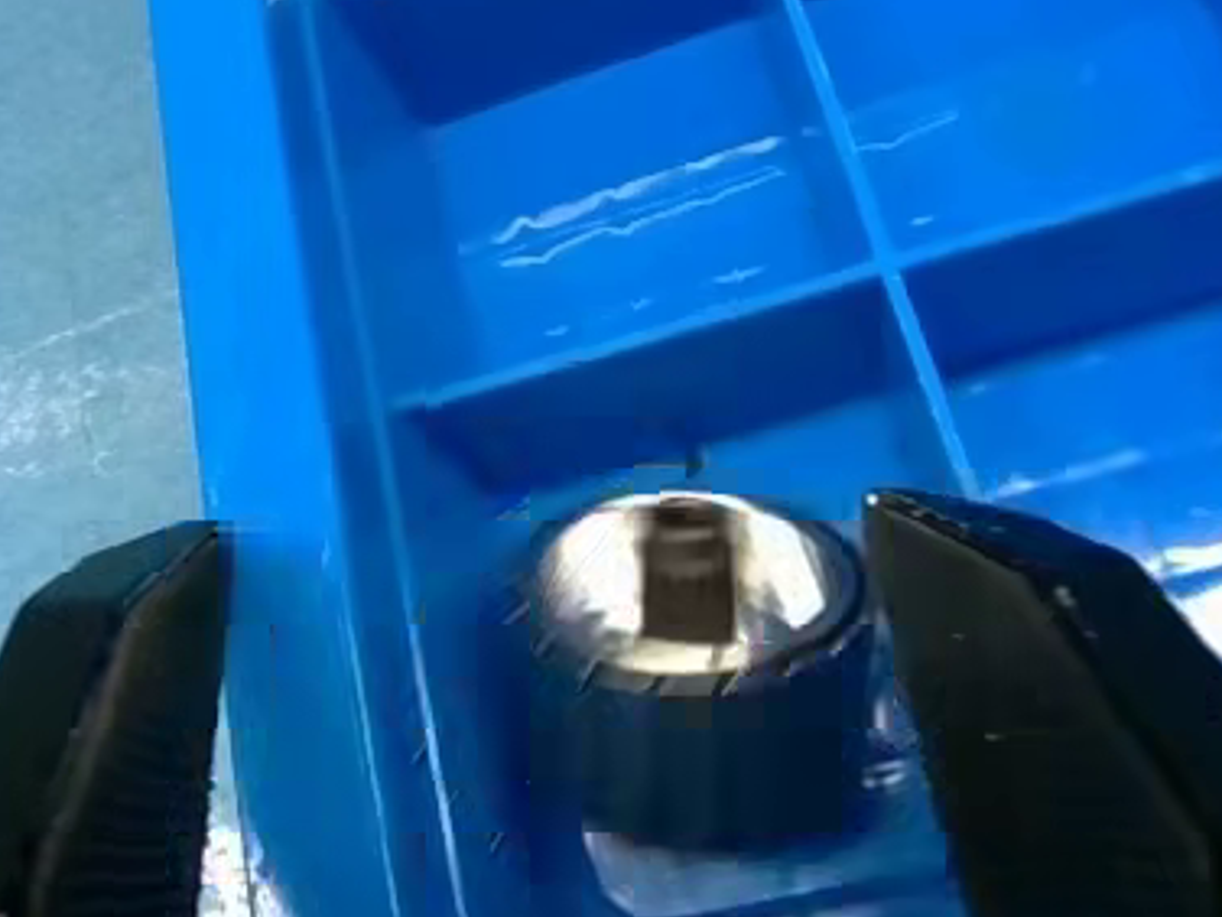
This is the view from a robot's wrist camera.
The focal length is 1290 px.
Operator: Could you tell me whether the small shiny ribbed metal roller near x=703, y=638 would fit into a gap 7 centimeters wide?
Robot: Yes.
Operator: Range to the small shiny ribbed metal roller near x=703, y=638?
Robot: 10.6 centimeters.
